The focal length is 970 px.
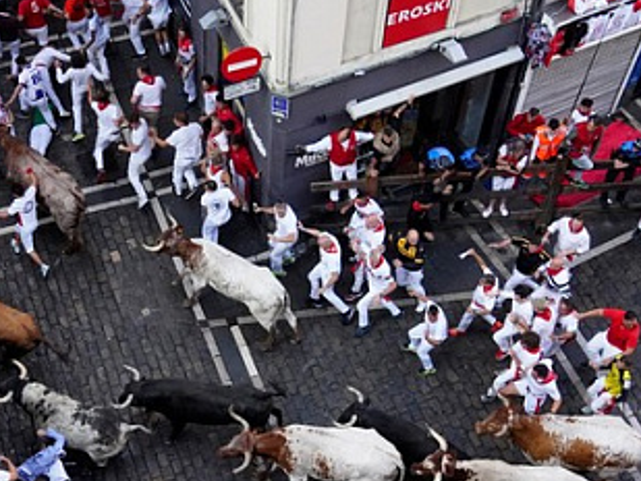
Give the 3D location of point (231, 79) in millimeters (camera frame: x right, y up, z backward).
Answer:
(-1474, 2635, -15962)

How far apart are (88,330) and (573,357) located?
27.6ft

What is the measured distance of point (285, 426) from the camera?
15.1m

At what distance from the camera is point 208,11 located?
18557 mm

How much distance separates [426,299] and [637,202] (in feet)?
17.2

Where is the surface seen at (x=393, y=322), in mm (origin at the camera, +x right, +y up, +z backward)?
(1273, -1455, -17256)

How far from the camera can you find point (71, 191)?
17069 mm

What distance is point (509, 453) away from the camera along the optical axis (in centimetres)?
1560

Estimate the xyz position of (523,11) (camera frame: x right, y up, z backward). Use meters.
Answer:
(3.63, 4.11, -17.81)

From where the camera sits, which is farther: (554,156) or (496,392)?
(554,156)

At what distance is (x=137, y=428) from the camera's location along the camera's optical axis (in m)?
14.5

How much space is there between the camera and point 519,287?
16.6 meters

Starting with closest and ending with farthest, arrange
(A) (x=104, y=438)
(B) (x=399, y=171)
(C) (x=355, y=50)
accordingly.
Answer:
(A) (x=104, y=438) → (C) (x=355, y=50) → (B) (x=399, y=171)

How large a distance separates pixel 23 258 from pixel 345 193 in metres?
6.07

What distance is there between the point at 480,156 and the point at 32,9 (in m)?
9.70

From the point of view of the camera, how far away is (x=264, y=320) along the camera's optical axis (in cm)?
1605

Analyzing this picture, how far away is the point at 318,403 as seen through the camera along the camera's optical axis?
1598 cm

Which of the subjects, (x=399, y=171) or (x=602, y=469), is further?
(x=399, y=171)

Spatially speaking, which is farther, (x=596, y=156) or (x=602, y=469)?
(x=596, y=156)

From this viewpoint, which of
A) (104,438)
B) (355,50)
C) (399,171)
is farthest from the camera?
(399,171)

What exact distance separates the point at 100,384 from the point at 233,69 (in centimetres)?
562

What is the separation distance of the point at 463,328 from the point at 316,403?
3.02m

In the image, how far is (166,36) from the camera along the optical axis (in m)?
21.9
